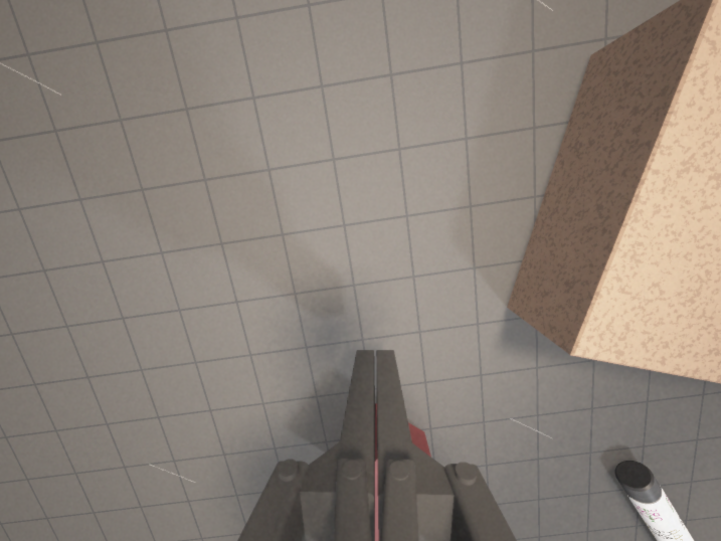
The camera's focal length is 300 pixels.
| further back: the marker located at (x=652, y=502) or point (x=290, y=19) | the marker located at (x=652, y=502) |
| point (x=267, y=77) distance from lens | 129 millimeters |
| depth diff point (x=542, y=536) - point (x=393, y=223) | 46 millimeters |
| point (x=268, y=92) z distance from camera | 130 millimeters |
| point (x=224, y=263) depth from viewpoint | 148 millimeters |
